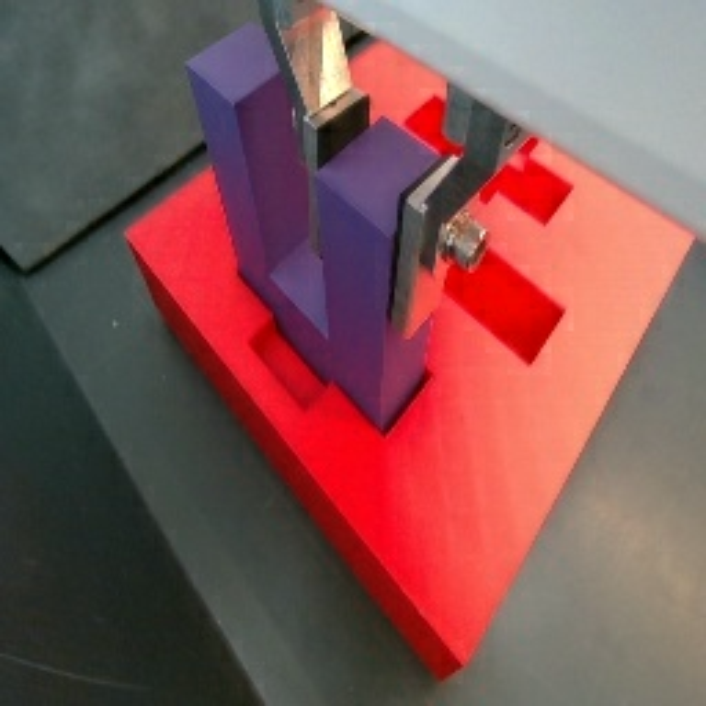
camera range to the point at [241, 456]	23.8 cm.
camera-to-point at [682, 497] distance	22.4 cm.
the point at [177, 481] depth value	23.2 cm.
larger camera distance the point at [541, 439] or the point at [701, 387]	The point at [701, 387].
depth of the point at [108, 288]	29.3 cm.
Euclidean the point at [682, 497]–the point at [241, 456]	23.5 cm.
the point at [108, 288] to the point at [541, 439] straight line	27.6 cm.
the point at [177, 481] → the point at [439, 103] length	24.7 cm.
